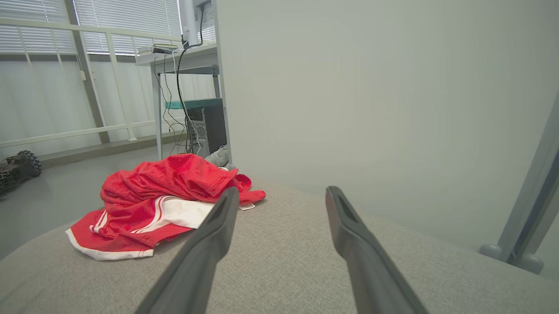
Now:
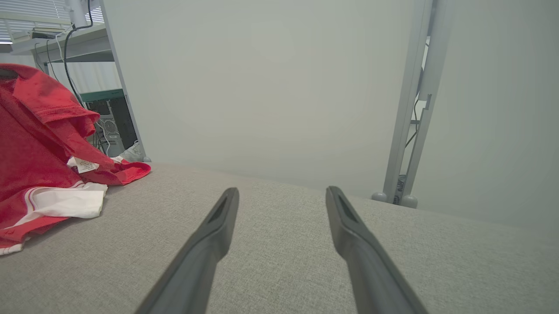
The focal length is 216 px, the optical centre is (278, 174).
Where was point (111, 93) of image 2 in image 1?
[206, 102]
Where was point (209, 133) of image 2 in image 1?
[295, 149]
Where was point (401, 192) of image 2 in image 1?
[521, 248]
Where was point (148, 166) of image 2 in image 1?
[249, 180]
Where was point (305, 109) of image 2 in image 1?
[410, 137]
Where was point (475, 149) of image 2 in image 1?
out of view
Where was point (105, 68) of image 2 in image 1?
[200, 78]
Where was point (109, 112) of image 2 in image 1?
[202, 119]
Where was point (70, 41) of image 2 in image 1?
[184, 57]
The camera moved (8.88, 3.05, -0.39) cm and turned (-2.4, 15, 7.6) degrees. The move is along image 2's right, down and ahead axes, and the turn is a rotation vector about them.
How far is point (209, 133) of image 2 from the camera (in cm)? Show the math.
In image 1: (295, 149)
Lens distortion: small
With the camera's turn undone = (295, 149) rotated by (2.4, -15, -7.6) degrees = (234, 141)
Disparity in x = 234 - 209 = 25 px
Pixels from centre = 234 - 278 = -44 px
Depth = (focal length · move right - pixels from centre · move ahead) / disparity = (216 · 8.88 - (-44) · (-0.39)) / 25 = (1918.08 - 17.16) / 25 = 1900.92 / 25 = 76.0 cm
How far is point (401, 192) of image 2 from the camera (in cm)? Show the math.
In image 1: (521, 248)
Lens distortion: too large to triangulate
Depth by eye ≈ 58.0 cm
